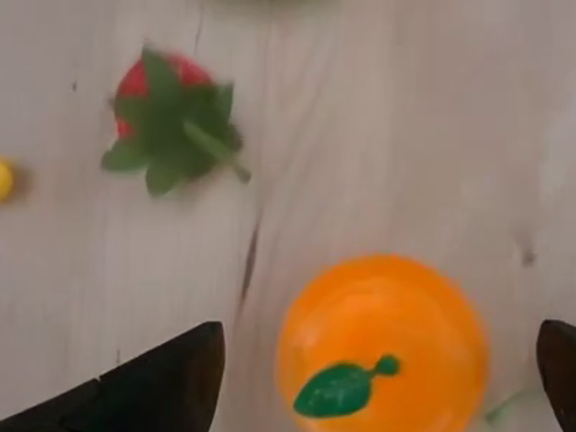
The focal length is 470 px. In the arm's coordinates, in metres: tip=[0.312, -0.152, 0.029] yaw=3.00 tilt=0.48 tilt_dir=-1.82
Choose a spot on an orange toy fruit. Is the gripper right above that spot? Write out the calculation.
Orange toy fruit: pixel (382, 344)
Spot straight below the gripper: (369, 345)
Gap right in the image ≈ 0.002 m
Gap up in the image ≈ 0.000 m
Image right, in the arm's axes = (cos(yaw), sin(yaw)) = (cos(3.00), sin(3.00)) = (-0.990, 0.141)
Image up, in the arm's axes = (-sin(yaw), cos(yaw)) = (-0.141, -0.990)
Move = gap right · image right + gap up · image up = 0.002 · (-0.990, 0.141) + 0.000 · (-0.141, -0.990) = (-0.002, 0.000) m
Goal = tip + move = (0.312, -0.152) + (-0.002, 0.000) = (0.310, -0.152) m
Length of the move = √((-0.002)² + 0.000²) = 0.002 m
Lined up (within 0.02 m)? 0.002 < 0.02, so yes
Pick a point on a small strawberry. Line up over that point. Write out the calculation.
Small strawberry: pixel (180, 141)
Spot straight below the gripper: (369, 345)
Gap right in the image ≈ -0.048 m
Gap up in the image ≈ 0.053 m
Image right, in the arm's axes = (cos(yaw), sin(yaw)) = (cos(3.00), sin(3.00)) = (-0.990, 0.141)
Image up, in the arm's axes = (-sin(yaw), cos(yaw)) = (-0.141, -0.990)
Move = gap right · image right + gap up · image up = -0.048 · (-0.990, 0.141) + 0.053 · (-0.141, -0.990) = (0.040, -0.059) m
Goal = tip + move = (0.312, -0.152) + (0.040, -0.059) = (0.352, -0.211) m
Length of the move = √(0.040² + (-0.059)²) = 0.071 m
Lined up before the move (within 0.02 m)? 0.071 ≥ 0.02, so no
